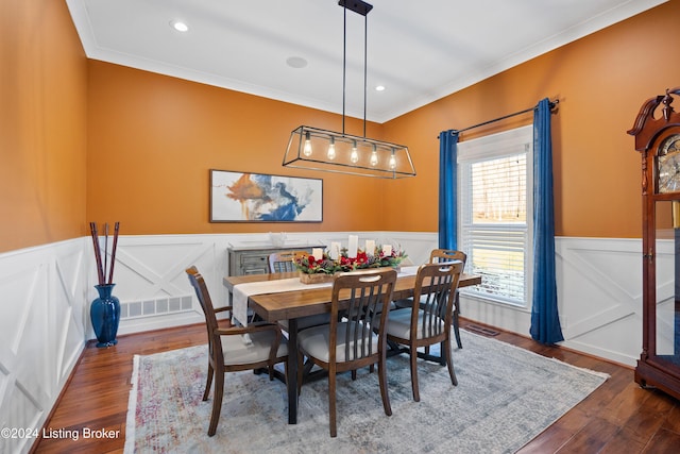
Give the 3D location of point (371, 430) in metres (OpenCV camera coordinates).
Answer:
(0.19, 1.24, 2.01)

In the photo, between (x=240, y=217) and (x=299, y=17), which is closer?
(x=299, y=17)

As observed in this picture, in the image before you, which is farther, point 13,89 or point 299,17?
point 299,17

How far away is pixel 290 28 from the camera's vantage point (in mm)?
3180

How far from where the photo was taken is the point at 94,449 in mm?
1858

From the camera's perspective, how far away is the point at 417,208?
16.5 ft

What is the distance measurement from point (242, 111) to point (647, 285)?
4615 millimetres

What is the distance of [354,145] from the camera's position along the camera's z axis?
293 cm

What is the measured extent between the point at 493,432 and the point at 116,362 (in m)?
3.15

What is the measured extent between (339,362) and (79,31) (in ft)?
12.5

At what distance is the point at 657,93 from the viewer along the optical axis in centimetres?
272

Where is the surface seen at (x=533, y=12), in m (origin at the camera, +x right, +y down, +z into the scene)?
(1.74, -1.92, 2.95)

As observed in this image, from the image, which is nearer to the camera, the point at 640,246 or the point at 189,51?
the point at 640,246

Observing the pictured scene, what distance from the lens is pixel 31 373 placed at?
6.10 ft

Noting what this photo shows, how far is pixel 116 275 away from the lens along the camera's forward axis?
3.71 metres

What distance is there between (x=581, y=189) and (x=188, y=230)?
435cm

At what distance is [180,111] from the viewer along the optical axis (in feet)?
13.3

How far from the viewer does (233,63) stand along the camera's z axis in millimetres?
3861

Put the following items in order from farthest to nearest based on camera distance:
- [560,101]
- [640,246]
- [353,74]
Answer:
[353,74] → [560,101] → [640,246]

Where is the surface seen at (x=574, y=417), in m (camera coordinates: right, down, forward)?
(1.53, 1.25, 2.15)

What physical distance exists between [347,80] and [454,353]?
3.47m

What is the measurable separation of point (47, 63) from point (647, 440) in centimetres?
451

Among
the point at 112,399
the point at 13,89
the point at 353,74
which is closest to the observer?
the point at 13,89
